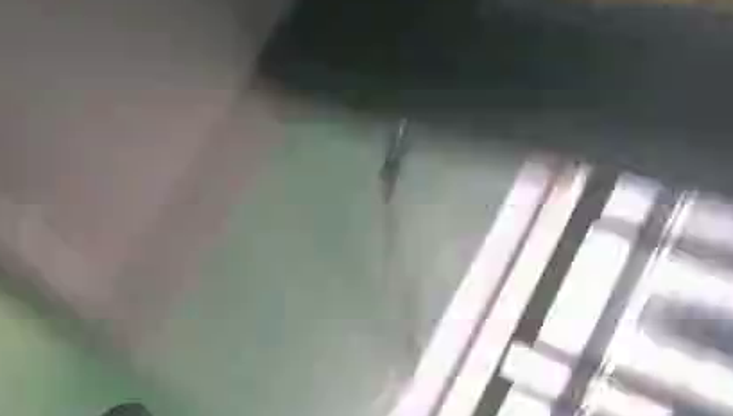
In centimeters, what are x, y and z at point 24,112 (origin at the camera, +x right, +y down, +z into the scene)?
(-13.6, -3.9, 29.6)

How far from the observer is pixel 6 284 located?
1.025 ft

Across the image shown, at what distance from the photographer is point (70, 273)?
1.126 ft

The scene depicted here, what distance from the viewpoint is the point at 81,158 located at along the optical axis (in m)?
0.329

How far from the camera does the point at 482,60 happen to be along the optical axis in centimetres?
33.1

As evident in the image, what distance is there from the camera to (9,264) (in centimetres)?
31.1

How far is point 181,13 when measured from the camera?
354mm

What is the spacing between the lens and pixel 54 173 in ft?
1.042

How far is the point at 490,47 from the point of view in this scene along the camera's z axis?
1.090 ft

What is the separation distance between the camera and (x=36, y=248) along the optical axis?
32.0 cm
